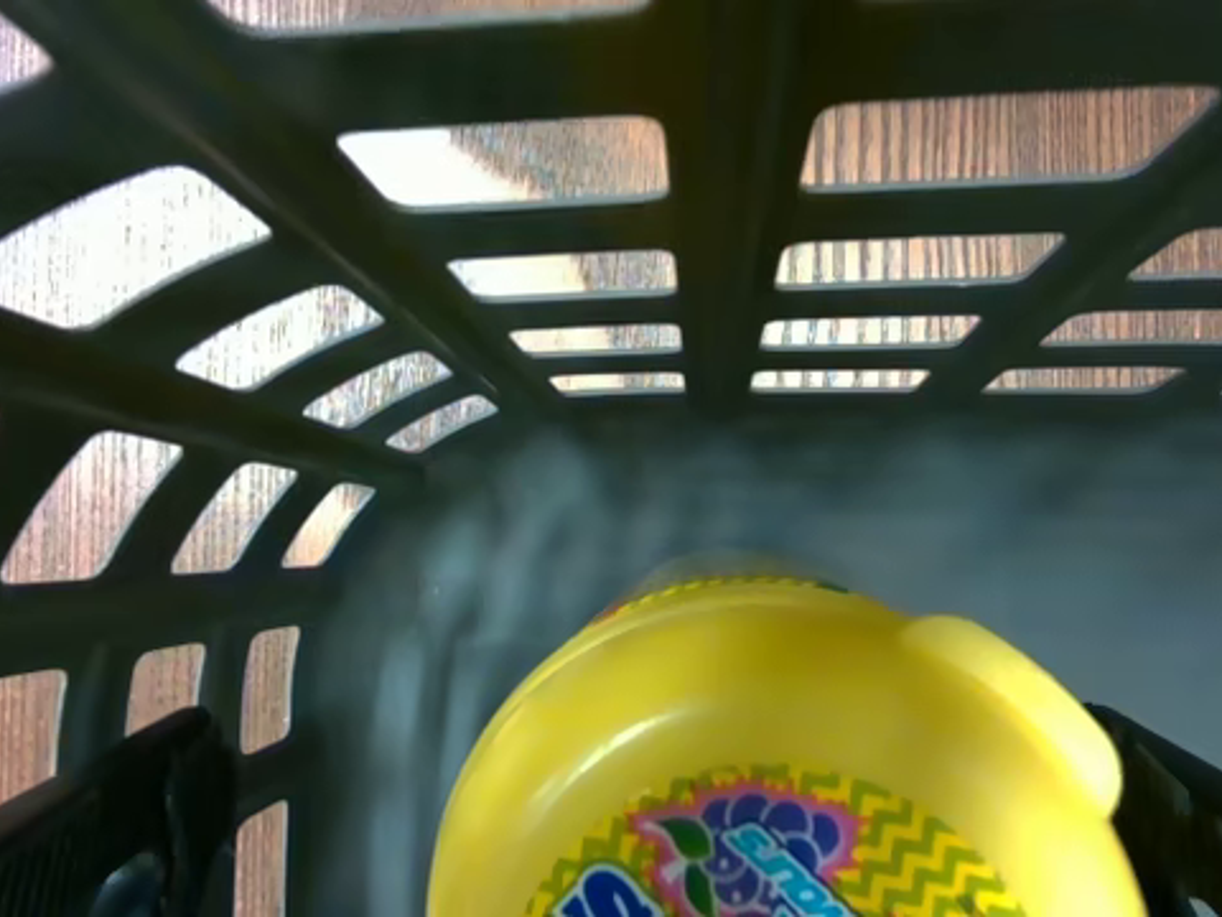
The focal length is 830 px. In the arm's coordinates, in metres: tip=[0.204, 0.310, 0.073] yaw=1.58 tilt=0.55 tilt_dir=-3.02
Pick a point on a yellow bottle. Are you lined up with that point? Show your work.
Yellow bottle: pixel (782, 750)
Spot straight below the gripper: (637, 753)
Error right in the picture: about 0.013 m
Error up in the picture: about 0.011 m
Picture right, in the arm's axes = (cos(yaw), sin(yaw)) = (cos(1.58), sin(1.58)) = (-0.009, 1.000)
Picture up, in the arm's axes = (-sin(yaw), cos(yaw)) = (-1.000, -0.009)
Move = error right * picture right + error up * picture up = 0.013 * (-0.009, 1.000) + 0.011 * (-1.000, -0.009) = (-0.011, 0.013) m
Goal = tip + move = (0.204, 0.310) + (-0.011, 0.013) = (0.193, 0.323) m
Distance to move = sqrt((-0.011)^2 + 0.013^2) = 0.017 m
Lined up (within 0.02 m)? 0.017 < 0.02, so yes
